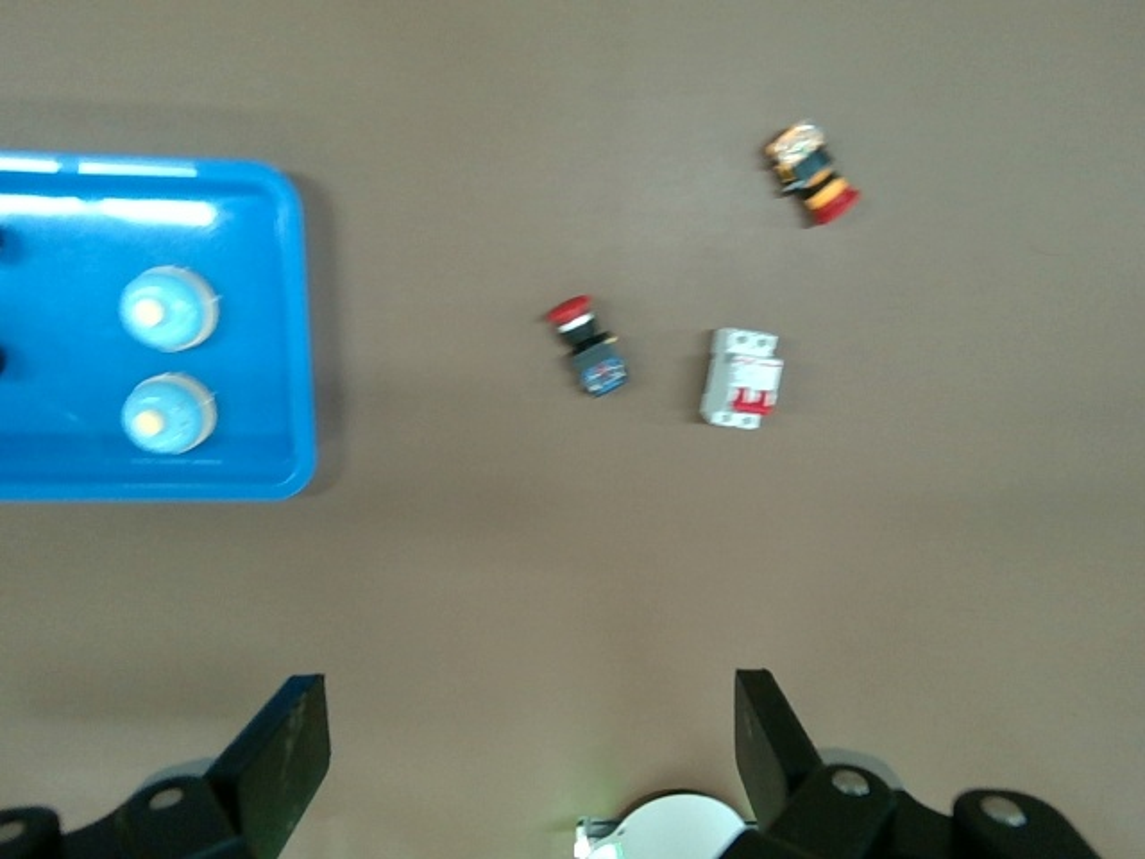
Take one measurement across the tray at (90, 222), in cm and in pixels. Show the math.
Physical size ≈ 26.4 cm
Edge pixels: (158, 158), (158, 498)
Size in the image = 498 − 158 = 340 px
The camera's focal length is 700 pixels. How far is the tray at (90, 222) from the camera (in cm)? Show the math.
Depth = focal length × physical size ÷ size in the image = 700 × 26.4 ÷ 340 = 54.4 cm
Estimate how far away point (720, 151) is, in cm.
55.3
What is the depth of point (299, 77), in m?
0.52
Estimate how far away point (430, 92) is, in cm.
53.1
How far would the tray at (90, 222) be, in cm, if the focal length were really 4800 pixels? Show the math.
Depth = focal length × physical size ÷ size in the image = 4800 × 26.4 ÷ 340 = 372.7 cm
